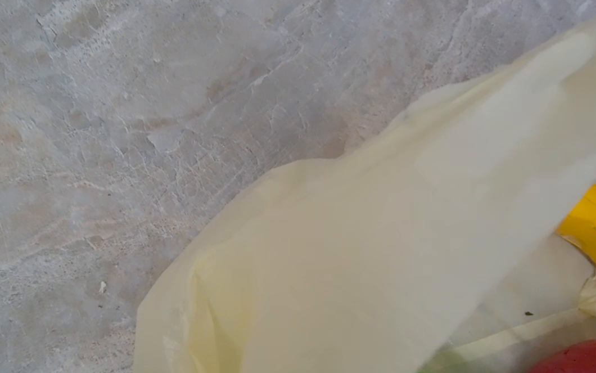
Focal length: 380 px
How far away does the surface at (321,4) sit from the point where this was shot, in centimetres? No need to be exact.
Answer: Roughly 26 cm
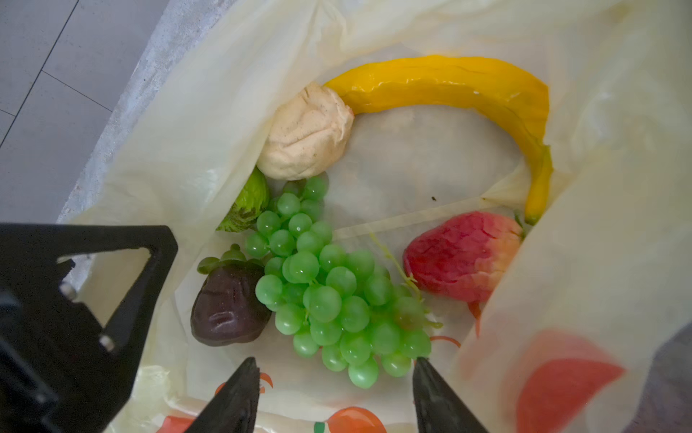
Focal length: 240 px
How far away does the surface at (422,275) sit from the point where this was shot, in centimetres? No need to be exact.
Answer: Roughly 15 cm
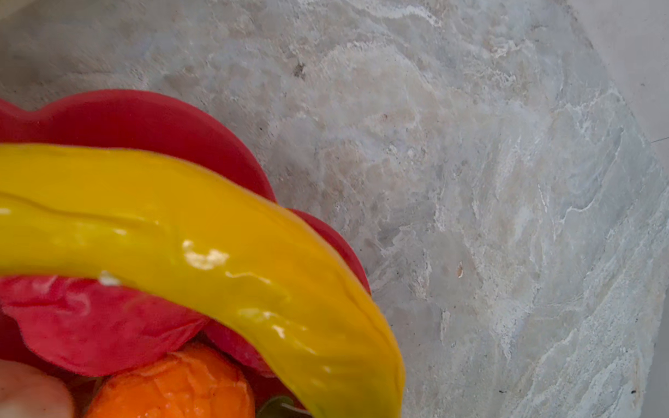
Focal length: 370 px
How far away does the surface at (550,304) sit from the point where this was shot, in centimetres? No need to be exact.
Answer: Roughly 33 cm
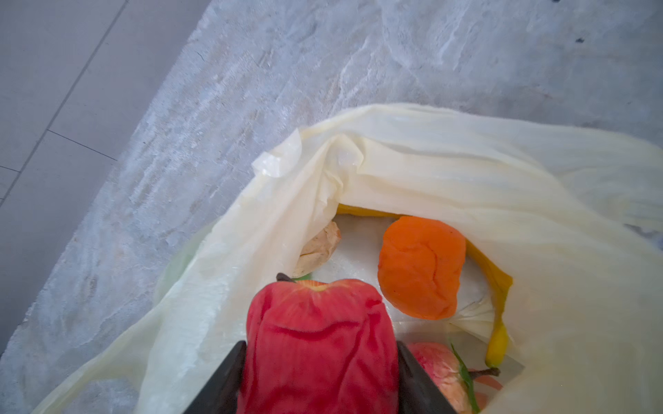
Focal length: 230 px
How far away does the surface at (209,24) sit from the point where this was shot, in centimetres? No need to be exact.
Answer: Roughly 33 cm
